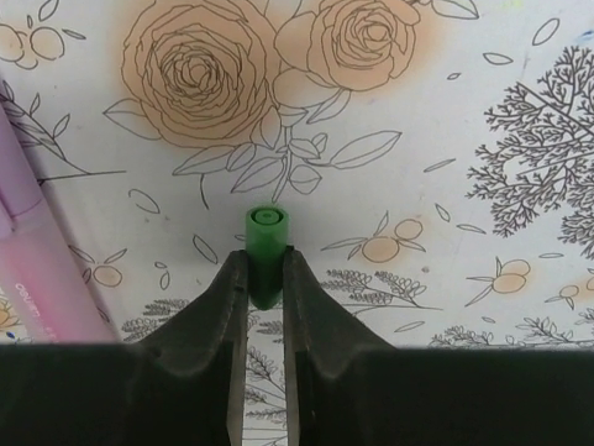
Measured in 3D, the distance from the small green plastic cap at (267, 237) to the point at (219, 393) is 2.7 inches.
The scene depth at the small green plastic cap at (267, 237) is 5.3 inches.
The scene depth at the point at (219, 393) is 2.7 inches.
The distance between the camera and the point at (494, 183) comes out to 5.7 inches.
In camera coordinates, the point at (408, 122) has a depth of 5.2 inches.
